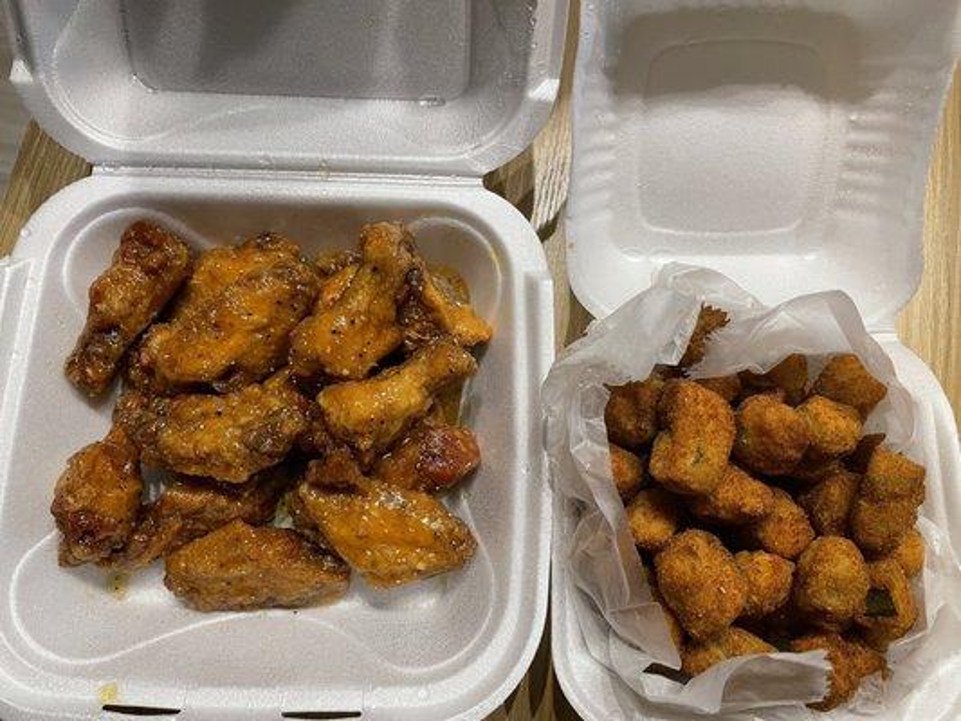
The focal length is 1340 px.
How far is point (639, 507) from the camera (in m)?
0.534
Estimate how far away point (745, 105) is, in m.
0.614
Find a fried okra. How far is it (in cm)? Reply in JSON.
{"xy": [691, 438], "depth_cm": 51.6}
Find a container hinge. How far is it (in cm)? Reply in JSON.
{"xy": [291, 175], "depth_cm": 58.4}
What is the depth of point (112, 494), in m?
0.548
